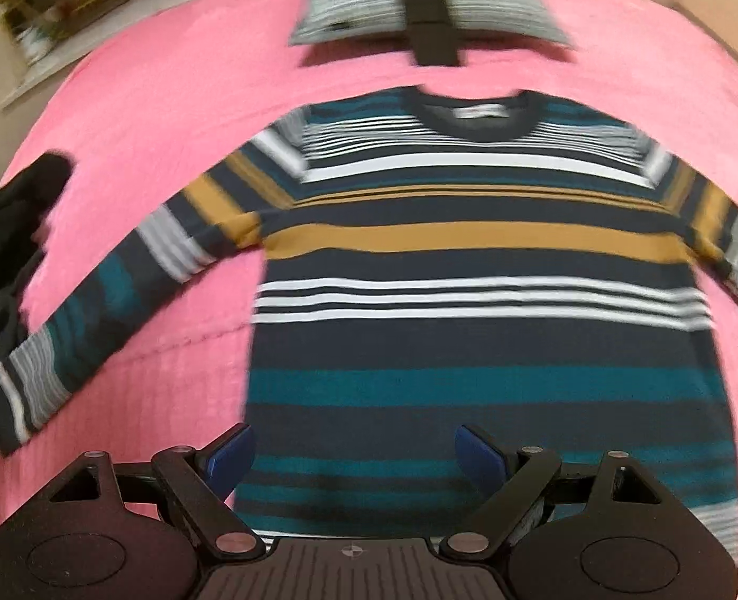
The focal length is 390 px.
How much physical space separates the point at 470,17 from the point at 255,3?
21.69 inches

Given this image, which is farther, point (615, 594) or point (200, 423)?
point (200, 423)

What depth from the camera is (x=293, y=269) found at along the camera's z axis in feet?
1.087

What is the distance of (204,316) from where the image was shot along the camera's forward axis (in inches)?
13.41

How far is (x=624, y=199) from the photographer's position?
1.071 feet

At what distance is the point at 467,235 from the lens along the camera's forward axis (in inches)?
12.79

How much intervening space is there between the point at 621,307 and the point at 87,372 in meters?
0.507

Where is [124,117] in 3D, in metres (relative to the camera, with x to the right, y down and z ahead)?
(-0.409, -0.325, 0.528)

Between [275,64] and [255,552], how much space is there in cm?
62.8

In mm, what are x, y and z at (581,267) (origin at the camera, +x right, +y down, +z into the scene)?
(180, -30, 300)

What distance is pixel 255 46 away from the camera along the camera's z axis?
56.1cm

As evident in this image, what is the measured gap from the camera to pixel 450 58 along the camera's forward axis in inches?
17.61

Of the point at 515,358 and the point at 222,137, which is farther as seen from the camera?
the point at 222,137

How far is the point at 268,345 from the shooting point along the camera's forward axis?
30.8 centimetres

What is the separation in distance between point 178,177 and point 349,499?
407 mm

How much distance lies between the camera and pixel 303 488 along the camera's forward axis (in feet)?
0.834

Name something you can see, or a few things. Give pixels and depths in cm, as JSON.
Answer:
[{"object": "long-sleeved sweater", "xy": [485, 306], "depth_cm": 29.6}, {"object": "grey striped pillow", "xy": [356, 1], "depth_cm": 40.9}, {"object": "pink bedspread", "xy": [167, 100], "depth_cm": 52.3}]

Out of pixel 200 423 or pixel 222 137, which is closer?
pixel 200 423
